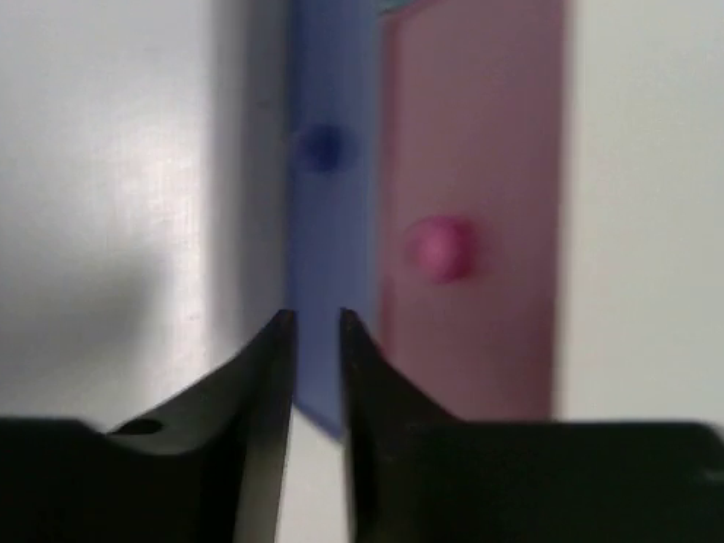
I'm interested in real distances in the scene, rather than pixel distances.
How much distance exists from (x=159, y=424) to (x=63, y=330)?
16.8 centimetres

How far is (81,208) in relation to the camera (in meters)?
0.218

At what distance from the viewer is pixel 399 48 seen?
0.575 ft

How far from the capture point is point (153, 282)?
234 mm

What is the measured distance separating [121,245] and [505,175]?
0.515 feet

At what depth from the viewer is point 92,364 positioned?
8.85 inches

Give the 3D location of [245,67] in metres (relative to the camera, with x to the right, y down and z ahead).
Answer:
(-0.051, -0.089, 0.246)

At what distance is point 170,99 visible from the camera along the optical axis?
0.760 ft

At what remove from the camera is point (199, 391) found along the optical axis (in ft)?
0.298

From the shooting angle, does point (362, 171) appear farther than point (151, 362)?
No

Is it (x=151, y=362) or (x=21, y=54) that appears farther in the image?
(x=151, y=362)

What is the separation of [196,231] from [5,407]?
99 millimetres

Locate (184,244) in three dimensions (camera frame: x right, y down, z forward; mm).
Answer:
(-75, -11, 239)

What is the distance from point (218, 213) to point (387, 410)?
0.175 metres

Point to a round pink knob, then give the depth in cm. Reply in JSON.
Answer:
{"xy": [440, 248], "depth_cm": 16.3}

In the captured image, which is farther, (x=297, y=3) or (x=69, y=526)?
(x=297, y=3)

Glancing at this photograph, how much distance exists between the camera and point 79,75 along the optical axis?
0.702 feet

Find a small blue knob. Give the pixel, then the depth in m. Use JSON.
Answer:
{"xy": [323, 146], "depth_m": 0.225}

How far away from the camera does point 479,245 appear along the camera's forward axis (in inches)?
6.23
